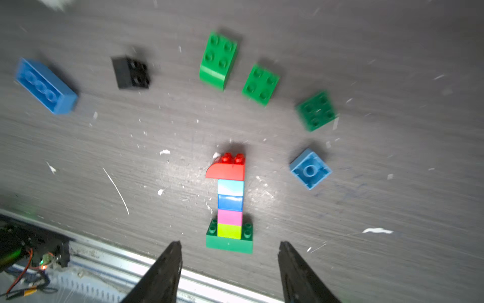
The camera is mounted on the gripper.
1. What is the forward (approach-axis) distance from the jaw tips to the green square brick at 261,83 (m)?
Estimated 0.134 meters.
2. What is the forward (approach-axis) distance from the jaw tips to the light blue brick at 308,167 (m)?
Estimated 0.113 meters.
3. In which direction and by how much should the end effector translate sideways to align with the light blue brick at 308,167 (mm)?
My estimate is 88 millimeters right.
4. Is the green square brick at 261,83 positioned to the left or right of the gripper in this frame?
That's right.
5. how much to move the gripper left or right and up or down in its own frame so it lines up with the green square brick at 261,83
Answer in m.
It's 0.028 meters right and 0.068 meters up.
